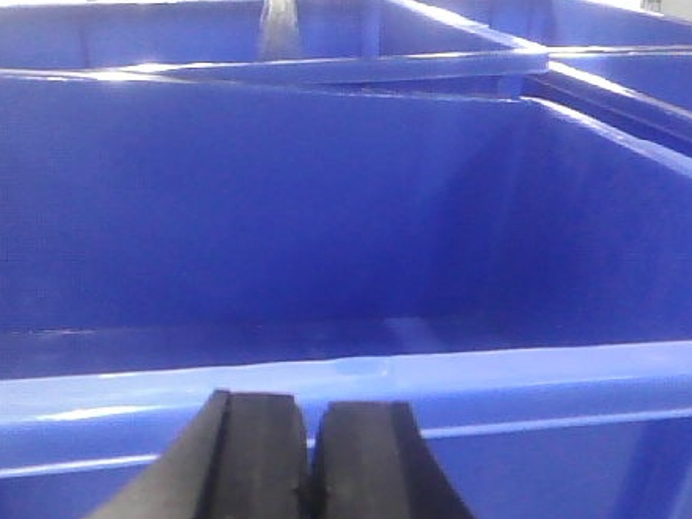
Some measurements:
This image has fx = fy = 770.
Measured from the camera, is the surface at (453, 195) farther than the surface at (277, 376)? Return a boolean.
true
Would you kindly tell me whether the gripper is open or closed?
The gripper looks closed or very nearly so, as its two fingers are close together.
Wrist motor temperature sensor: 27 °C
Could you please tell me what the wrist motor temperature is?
27 °C
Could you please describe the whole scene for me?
The view is filled by glossy blue containers with raised rims, and the nearest one looks empty in the part that can be seen. Two dark gripper fingers reach in from the bottom edge. More blue containers stand behind, with a pale, blurry upright shape near the top.
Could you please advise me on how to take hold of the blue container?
Grip it gently but firmly by its rim, keeping the container level as you move it.
